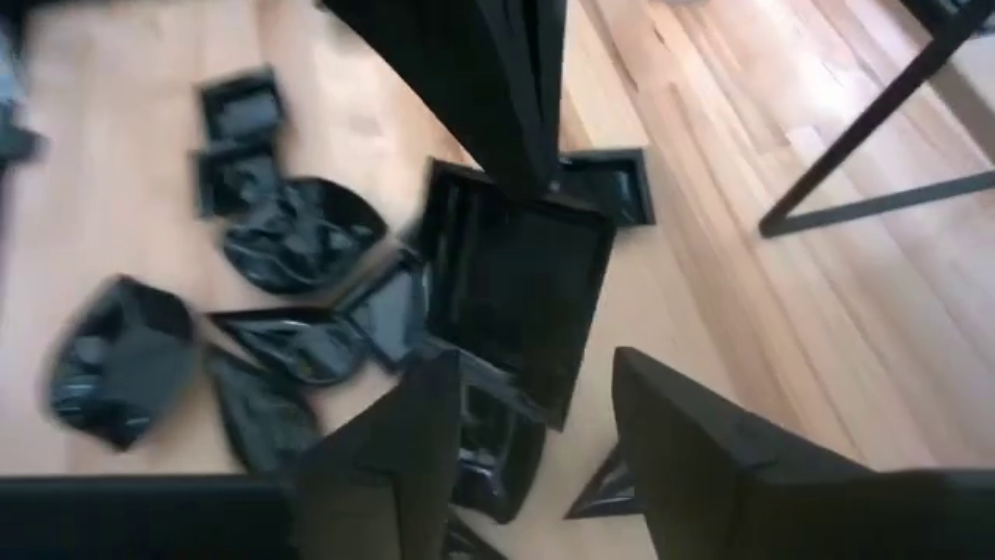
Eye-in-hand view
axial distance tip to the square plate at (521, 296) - 0.033 m
